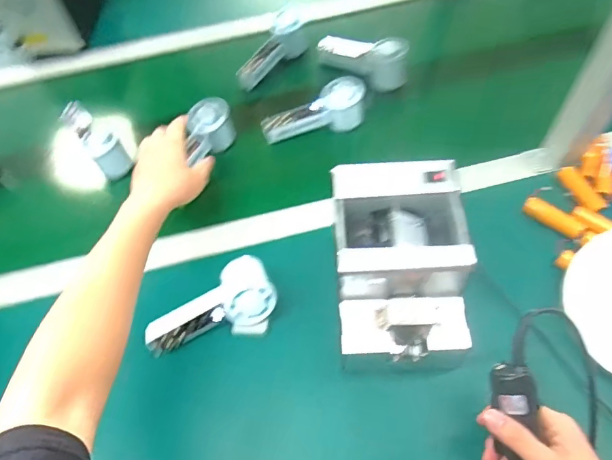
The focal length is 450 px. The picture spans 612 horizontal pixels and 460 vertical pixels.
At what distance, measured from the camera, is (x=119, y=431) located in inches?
20.07

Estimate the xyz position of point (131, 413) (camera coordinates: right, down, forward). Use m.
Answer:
(-0.199, 0.209, 0.519)

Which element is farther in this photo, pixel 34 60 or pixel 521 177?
pixel 34 60

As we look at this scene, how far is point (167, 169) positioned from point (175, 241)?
0.12 m

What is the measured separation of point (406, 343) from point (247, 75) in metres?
0.52

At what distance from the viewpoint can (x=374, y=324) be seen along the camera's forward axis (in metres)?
0.45

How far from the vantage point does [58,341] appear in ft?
1.22

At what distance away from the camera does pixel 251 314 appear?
51.6 cm

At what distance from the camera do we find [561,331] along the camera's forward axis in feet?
1.50

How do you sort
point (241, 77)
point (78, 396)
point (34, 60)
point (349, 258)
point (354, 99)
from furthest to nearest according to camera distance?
1. point (34, 60)
2. point (241, 77)
3. point (354, 99)
4. point (349, 258)
5. point (78, 396)

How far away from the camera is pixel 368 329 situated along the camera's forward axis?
1.469ft

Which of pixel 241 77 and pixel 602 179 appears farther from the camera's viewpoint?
pixel 241 77

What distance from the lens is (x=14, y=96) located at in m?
0.80

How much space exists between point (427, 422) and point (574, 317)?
0.20 metres

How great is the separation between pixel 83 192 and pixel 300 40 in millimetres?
475

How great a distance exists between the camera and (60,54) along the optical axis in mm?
858

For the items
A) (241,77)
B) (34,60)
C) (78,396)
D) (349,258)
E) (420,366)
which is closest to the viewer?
(78,396)

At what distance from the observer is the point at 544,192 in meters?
0.62

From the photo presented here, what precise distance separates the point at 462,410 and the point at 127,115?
34.76 inches

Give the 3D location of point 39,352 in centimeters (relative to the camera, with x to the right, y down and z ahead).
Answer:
(-21.4, 9.8, 36.4)

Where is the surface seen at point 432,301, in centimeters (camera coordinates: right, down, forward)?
(12.6, 7.2, 45.3)

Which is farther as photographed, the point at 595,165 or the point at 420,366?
the point at 595,165

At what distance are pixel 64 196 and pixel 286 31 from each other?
0.48 m
